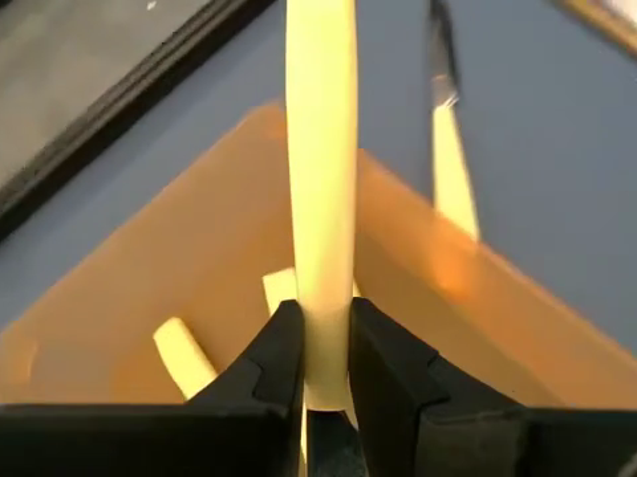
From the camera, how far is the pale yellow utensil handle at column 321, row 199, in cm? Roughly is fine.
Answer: 9 centimetres
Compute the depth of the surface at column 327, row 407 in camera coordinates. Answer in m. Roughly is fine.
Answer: 0.10 metres
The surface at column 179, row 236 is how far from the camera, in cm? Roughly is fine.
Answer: 26 centimetres
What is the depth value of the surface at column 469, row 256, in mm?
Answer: 222 millimetres
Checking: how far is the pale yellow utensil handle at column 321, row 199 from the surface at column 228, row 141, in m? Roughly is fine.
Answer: 0.21 metres
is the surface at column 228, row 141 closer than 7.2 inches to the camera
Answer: no
